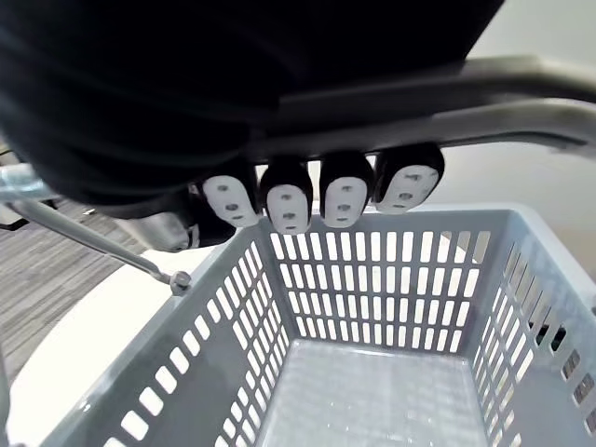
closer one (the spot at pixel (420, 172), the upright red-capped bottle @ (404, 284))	no upright red-capped bottle visible
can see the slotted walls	Y
